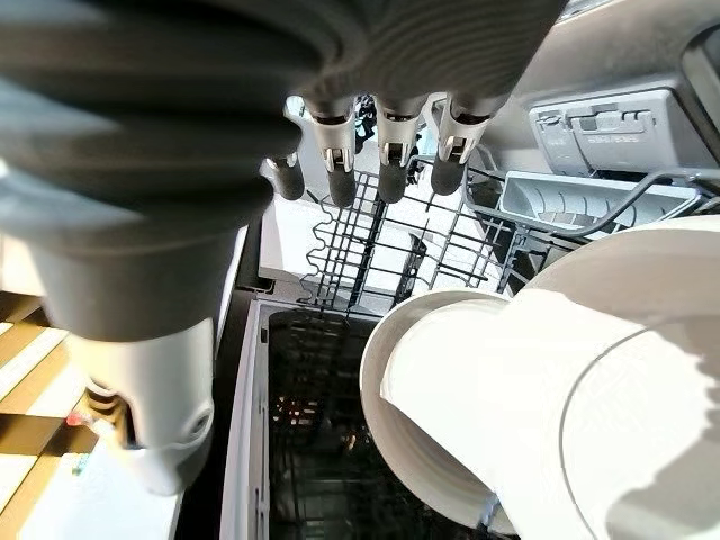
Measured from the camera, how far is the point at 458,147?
15.0 cm

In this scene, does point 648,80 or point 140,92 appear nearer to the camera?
point 140,92

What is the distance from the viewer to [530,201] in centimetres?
44.2

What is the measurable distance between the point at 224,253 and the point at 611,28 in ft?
1.115

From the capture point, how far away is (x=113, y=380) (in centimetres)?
6.5

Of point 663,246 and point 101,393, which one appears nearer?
point 101,393

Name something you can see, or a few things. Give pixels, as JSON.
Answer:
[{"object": "rack", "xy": [370, 253]}, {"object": "plates", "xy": [450, 394]}]

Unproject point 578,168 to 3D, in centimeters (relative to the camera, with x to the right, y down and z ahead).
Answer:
(24.0, -12.1, 36.1)

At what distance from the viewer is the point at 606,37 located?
0.261 m

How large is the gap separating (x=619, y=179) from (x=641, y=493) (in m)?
0.299

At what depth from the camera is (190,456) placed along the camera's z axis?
0.081 m

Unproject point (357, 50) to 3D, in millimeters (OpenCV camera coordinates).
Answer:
(3, -41, 62)

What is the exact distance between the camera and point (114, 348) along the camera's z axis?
0.061m

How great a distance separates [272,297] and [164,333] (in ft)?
1.668

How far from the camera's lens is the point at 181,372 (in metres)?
0.069

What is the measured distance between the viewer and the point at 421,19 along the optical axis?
6.1 cm

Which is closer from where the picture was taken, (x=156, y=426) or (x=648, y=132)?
(x=156, y=426)

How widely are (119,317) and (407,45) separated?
0.070 m
